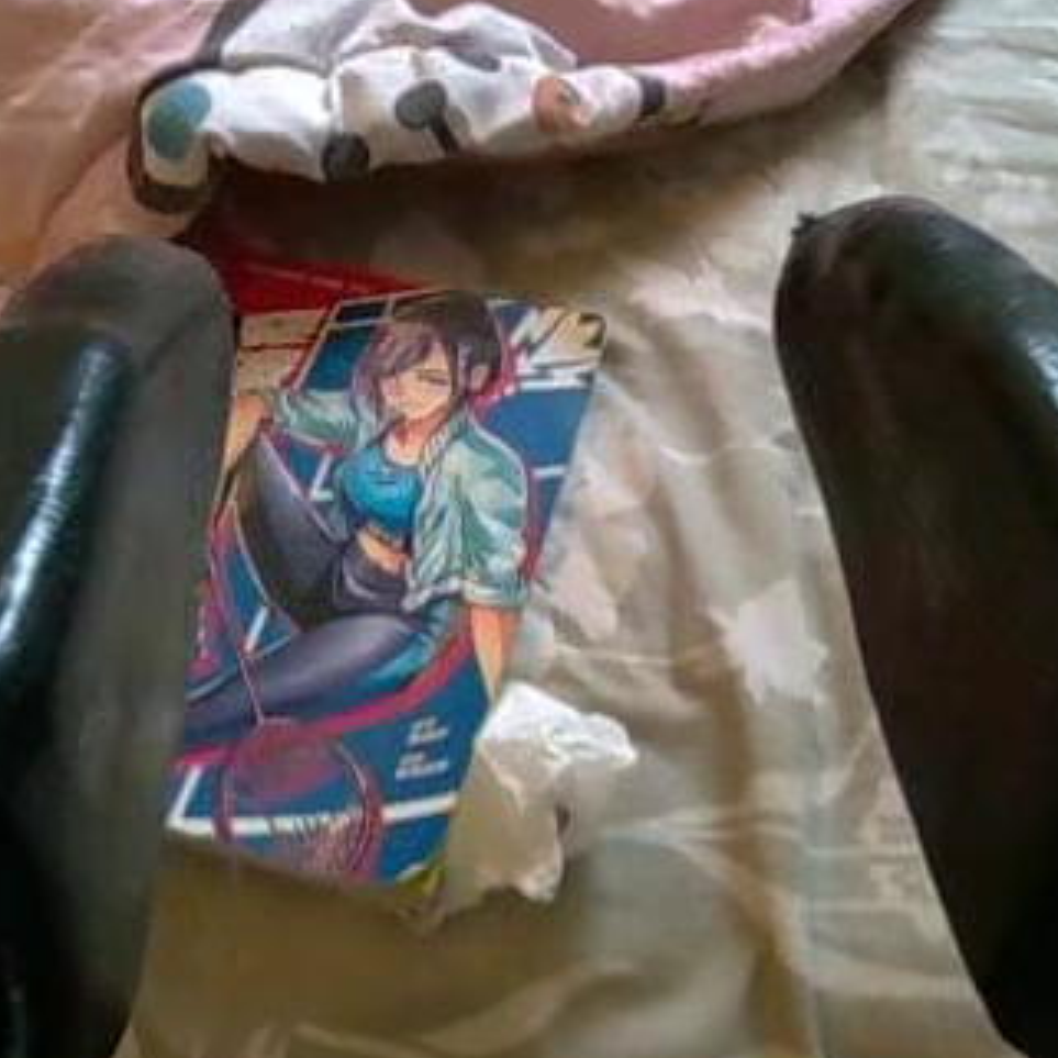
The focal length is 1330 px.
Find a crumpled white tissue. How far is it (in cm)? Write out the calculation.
Position in the image: (519, 795)
Edge pixels: (462, 799), (581, 847)
Span in pixels = √((581 - 462)² + (847 - 799)²) = 128 px
True span ≈ 3.2 cm
Depth = focal length × true span / span in pixels = 1330 × 3.2 / 128 = 33.2 cm
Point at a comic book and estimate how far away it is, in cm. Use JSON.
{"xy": [387, 565], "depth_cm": 39.3}
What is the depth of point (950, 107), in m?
0.535
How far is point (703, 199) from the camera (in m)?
0.499
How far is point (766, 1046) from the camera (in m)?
0.329
